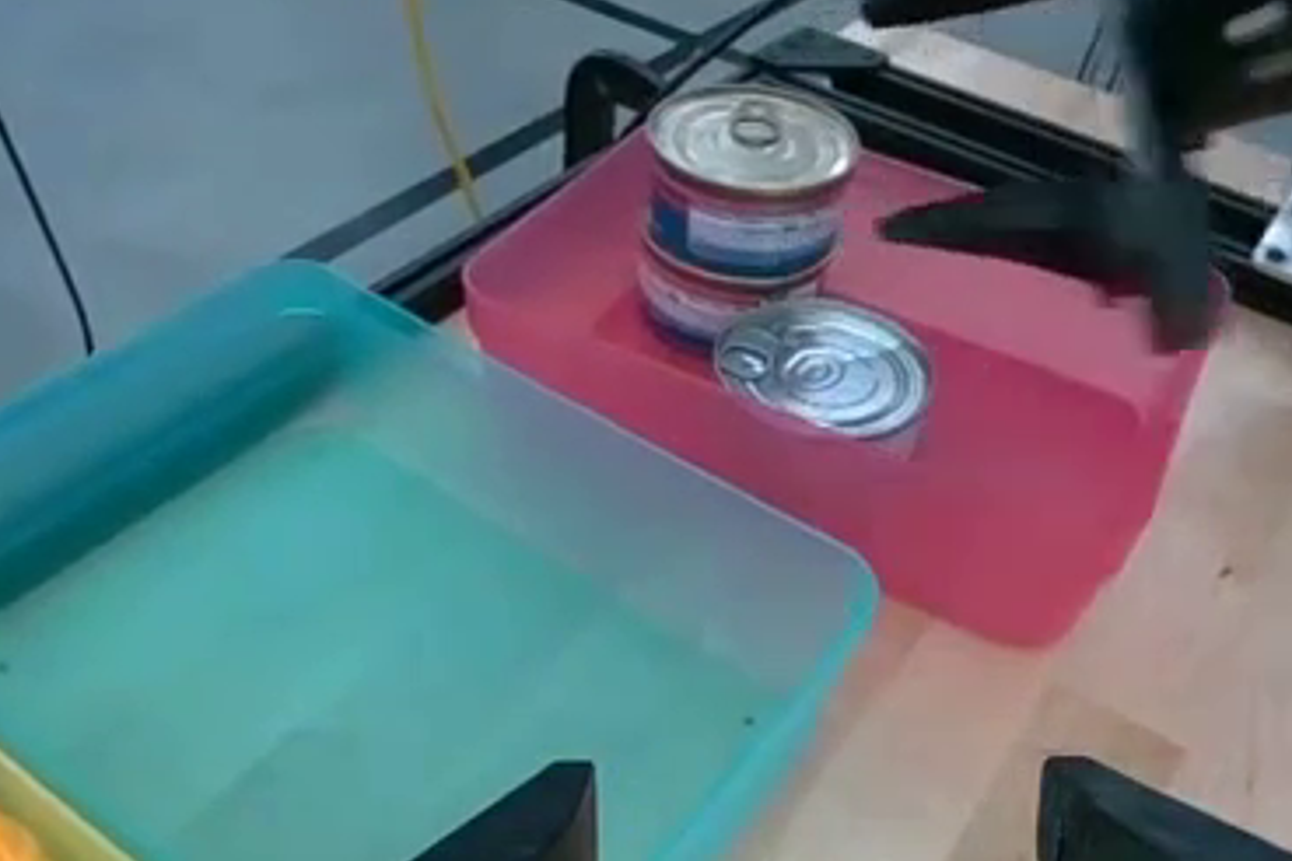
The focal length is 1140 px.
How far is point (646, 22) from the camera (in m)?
2.62
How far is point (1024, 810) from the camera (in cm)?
35.5
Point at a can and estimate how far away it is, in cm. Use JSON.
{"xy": [754, 148], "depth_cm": 45.3}
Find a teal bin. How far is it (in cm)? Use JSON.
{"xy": [295, 575], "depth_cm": 39.2}
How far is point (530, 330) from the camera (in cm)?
39.8
